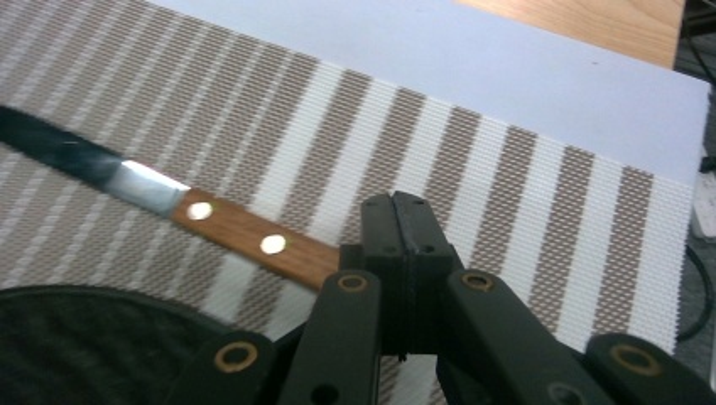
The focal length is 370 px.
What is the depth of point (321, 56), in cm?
14.7
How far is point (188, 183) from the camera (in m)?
0.131
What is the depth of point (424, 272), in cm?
7.9
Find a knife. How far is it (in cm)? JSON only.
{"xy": [299, 257], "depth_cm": 11.4}
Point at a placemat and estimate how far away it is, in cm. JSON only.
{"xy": [267, 125], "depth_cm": 13.8}
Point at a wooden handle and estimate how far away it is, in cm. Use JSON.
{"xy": [237, 230], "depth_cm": 11.6}
